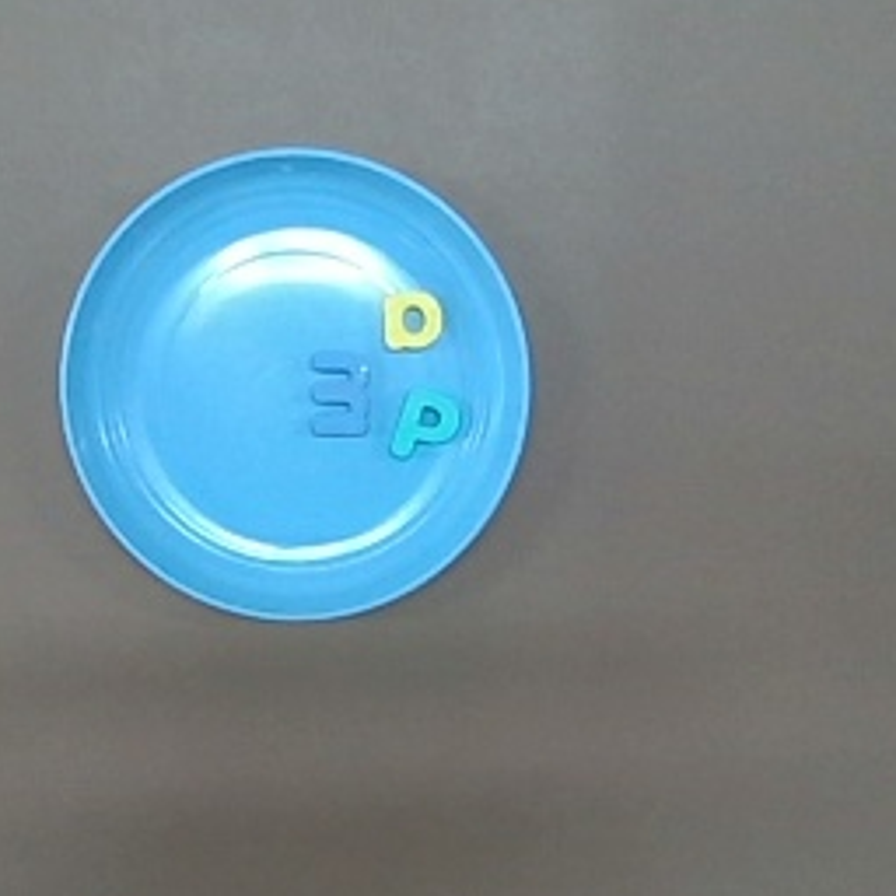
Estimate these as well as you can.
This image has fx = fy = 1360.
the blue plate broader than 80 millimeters Yes.
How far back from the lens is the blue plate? About 584 millimeters.
